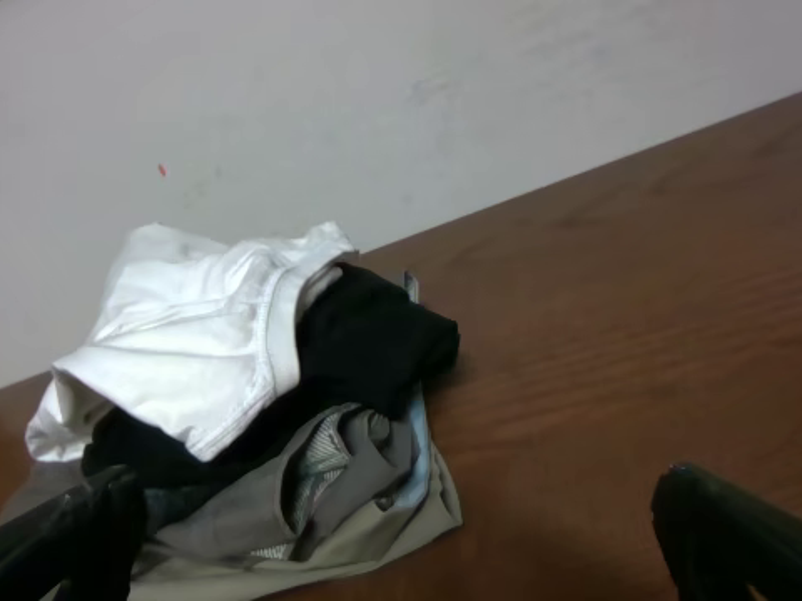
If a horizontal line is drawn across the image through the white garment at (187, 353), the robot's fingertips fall below it.
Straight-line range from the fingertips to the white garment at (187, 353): 0.219 m.
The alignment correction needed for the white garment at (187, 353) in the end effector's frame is 0.111 m to the left and 0.077 m down.
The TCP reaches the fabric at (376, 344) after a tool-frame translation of 0.014 m to the left, 0.087 m down and 0.197 m forward.
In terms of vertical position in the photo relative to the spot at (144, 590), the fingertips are further up.
